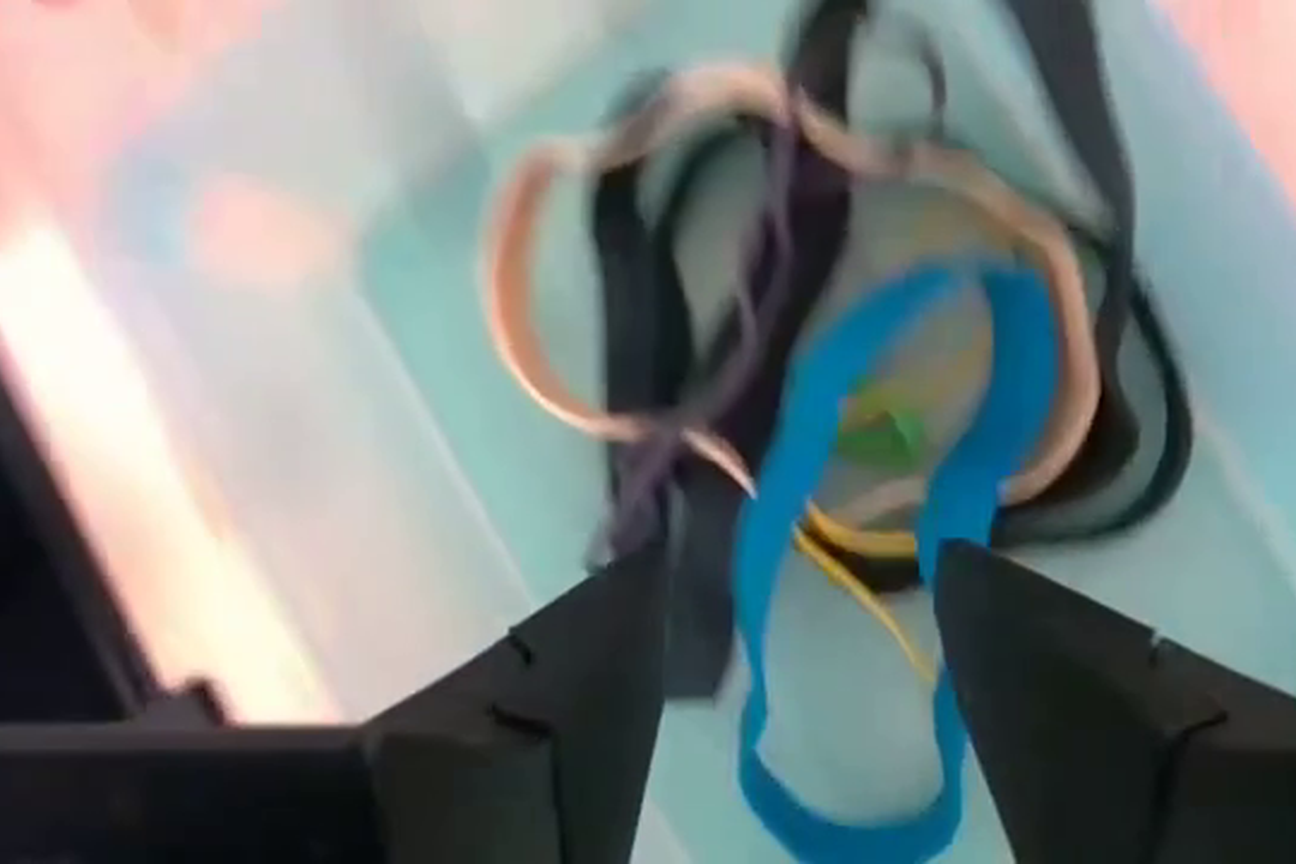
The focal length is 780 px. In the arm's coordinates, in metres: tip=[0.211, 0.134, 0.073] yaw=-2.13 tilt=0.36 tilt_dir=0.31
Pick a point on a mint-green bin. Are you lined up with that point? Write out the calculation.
Mint-green bin: pixel (394, 466)
Spot straight below the gripper: (863, 473)
Gap right in the picture: about -0.132 m
Gap up in the picture: about -0.005 m
Picture right, in the arm's axes = (cos(yaw), sin(yaw)) = (cos(-2.13), sin(-2.13)) = (-0.531, -0.848)
Picture up, in the arm's axes = (-sin(yaw), cos(yaw)) = (0.848, -0.531)
Move = gap right * picture right + gap up * picture up = -0.132 * (-0.531, -0.848) + (-0.005) * (0.848, -0.531) = (0.066, 0.115) m
New position = tip + move = (0.211, 0.134) + (0.066, 0.115) = (0.277, 0.249) m
Distance to move = sqrt(0.066^2 + 0.115^2) = 0.133 m
Lined up (within 0.02 m)? 0.133 >= 0.02, so no
